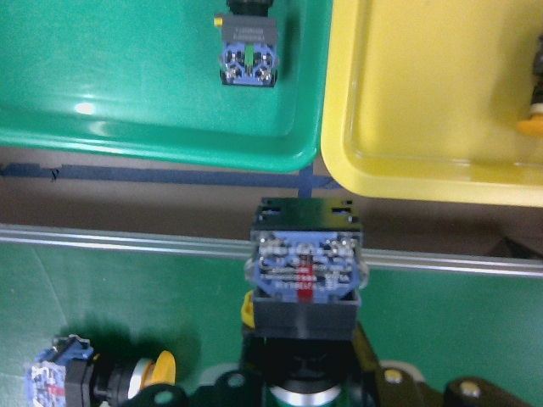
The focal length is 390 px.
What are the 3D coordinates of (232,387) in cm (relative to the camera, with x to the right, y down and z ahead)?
(-1.1, 5.1, 10.9)

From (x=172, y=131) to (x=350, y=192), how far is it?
0.434ft

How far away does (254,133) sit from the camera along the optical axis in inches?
10.79

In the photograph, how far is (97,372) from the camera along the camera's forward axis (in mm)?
222

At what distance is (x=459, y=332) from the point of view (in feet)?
0.777

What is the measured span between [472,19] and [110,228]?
28.9 cm

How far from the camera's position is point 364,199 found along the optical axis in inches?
11.36

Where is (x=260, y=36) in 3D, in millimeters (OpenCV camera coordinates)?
(-8, -98, 231)

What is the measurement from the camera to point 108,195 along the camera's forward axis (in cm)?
28.5

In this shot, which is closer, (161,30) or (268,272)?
(268,272)

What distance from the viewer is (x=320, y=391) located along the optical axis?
0.110 metres

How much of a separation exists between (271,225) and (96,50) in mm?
207

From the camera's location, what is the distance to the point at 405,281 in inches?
9.01

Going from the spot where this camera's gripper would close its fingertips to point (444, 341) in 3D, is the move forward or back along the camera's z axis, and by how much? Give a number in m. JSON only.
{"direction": "forward", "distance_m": 0.078}

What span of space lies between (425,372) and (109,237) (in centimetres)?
20.8

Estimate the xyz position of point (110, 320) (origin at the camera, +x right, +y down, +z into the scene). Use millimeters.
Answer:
(-96, 69, 232)

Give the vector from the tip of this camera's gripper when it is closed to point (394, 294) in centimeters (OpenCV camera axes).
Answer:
(5.9, -0.4, 7.0)

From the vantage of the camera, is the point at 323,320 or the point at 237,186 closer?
the point at 323,320

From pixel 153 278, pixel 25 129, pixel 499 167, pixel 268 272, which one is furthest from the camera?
pixel 499 167

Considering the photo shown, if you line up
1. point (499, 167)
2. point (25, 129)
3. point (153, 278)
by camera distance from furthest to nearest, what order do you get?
1. point (499, 167)
2. point (25, 129)
3. point (153, 278)

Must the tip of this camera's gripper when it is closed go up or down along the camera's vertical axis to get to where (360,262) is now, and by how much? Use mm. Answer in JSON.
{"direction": "up", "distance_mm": 39}

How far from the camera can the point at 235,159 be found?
0.838 ft

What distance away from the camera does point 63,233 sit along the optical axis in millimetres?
233

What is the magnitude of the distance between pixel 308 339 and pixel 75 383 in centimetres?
15.7

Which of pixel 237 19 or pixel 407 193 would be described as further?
pixel 407 193

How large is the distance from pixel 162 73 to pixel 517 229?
0.280 metres

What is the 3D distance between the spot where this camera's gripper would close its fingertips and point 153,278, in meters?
0.105
